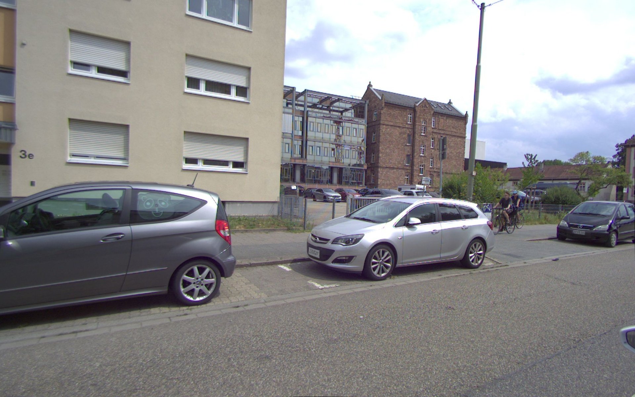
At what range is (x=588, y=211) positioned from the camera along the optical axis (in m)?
12.2

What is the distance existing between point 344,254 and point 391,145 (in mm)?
58742

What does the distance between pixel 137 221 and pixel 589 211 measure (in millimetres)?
14836

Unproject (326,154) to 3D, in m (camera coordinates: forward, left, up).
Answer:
(55.89, -1.22, 7.62)

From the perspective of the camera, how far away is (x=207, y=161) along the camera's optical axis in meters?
13.3

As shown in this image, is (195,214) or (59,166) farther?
(59,166)

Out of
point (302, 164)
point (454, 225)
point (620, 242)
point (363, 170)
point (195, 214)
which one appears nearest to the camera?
point (195, 214)

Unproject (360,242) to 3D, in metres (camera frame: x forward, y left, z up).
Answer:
(5.77, -0.72, -0.71)

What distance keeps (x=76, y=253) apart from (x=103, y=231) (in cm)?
34

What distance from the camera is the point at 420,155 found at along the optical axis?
6451cm

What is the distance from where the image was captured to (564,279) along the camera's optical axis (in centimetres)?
641

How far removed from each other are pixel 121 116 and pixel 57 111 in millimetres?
1787

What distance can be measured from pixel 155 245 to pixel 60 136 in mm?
9418

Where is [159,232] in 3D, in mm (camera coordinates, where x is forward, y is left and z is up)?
(4099, 2024, -384)

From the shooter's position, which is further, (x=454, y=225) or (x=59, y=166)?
(x=59, y=166)

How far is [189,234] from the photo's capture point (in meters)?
4.33

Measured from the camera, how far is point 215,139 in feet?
42.3

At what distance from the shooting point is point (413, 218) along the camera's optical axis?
6.20 m

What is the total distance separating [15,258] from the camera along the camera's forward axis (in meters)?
3.38

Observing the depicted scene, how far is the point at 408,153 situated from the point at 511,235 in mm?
53488

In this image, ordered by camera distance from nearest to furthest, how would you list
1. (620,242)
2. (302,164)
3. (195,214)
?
(195,214) < (620,242) < (302,164)

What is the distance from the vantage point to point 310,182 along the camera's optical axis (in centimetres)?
5467

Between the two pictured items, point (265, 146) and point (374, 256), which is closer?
point (374, 256)
